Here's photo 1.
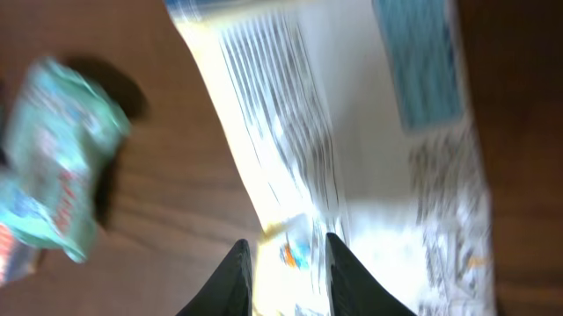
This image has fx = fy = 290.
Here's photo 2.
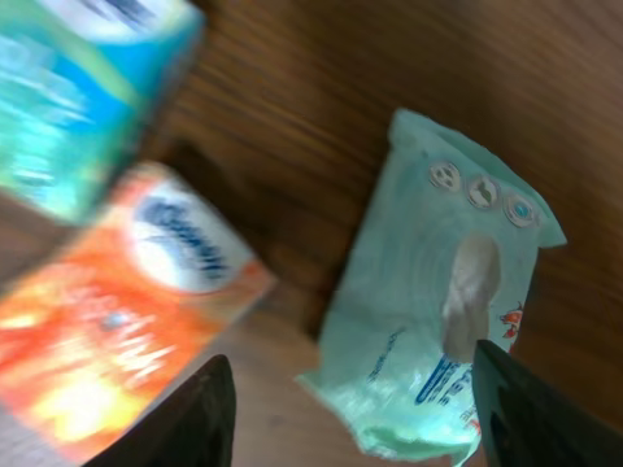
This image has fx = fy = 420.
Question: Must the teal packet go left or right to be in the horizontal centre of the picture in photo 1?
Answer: right

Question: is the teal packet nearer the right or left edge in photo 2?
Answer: right

